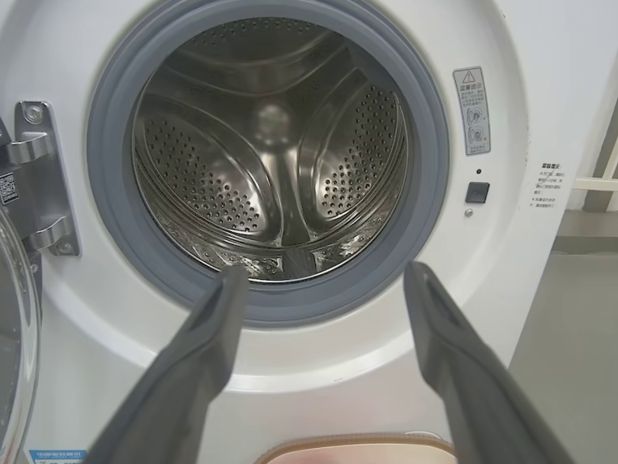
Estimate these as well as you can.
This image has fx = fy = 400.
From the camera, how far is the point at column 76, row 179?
360 millimetres

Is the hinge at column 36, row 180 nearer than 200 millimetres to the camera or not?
No

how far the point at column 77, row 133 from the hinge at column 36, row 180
52 millimetres

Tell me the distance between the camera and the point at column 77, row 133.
342 millimetres

